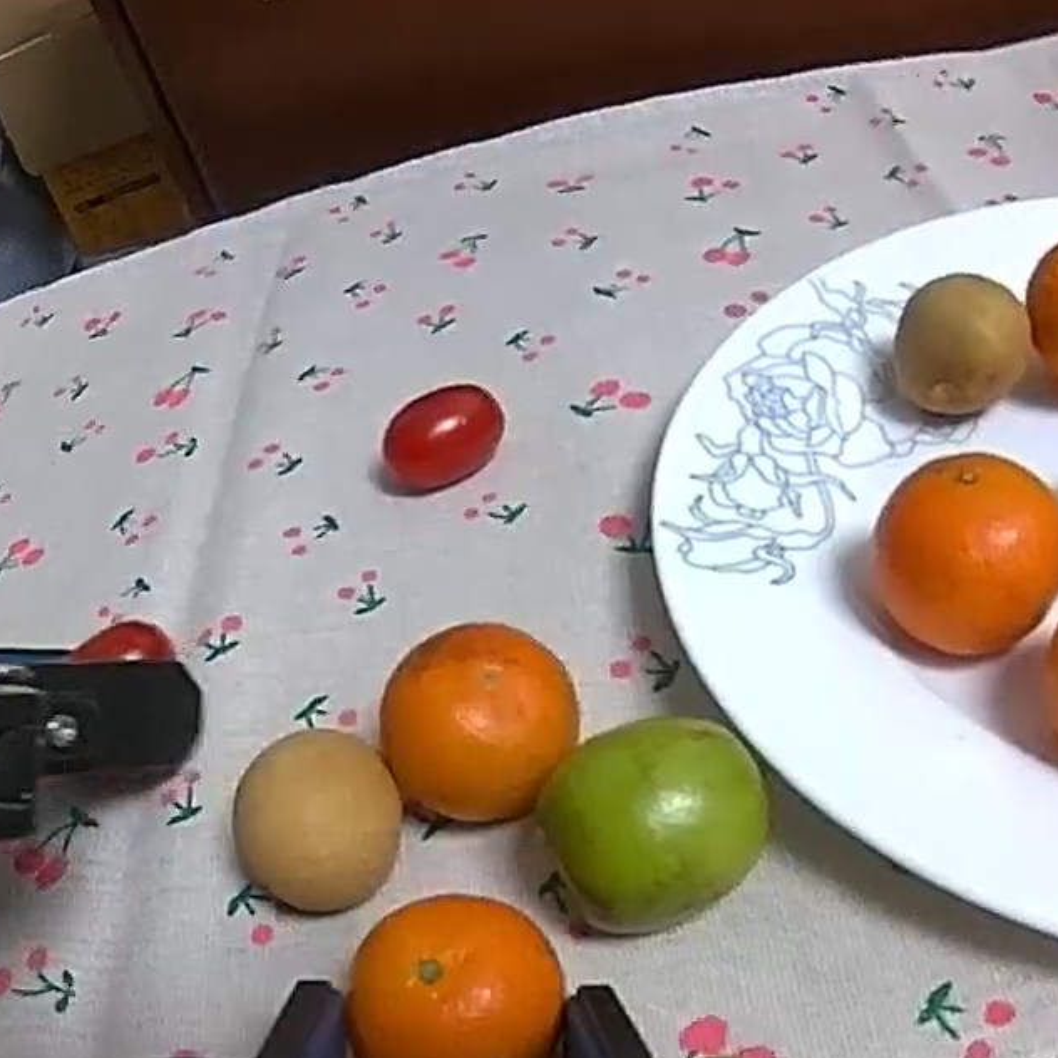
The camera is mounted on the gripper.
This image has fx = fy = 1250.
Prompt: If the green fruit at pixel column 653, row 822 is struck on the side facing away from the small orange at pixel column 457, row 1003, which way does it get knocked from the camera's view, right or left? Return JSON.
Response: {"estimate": "left"}

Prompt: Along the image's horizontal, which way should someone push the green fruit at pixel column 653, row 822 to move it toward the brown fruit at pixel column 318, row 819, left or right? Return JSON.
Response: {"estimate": "left"}

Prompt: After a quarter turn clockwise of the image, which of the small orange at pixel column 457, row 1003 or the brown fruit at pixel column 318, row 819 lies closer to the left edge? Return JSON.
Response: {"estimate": "the small orange"}

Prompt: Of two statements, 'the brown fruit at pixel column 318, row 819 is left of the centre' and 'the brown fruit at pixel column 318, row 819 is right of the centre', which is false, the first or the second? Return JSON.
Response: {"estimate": "the second"}

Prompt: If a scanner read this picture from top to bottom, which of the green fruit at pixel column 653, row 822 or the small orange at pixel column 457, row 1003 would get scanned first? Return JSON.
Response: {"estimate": "the green fruit"}

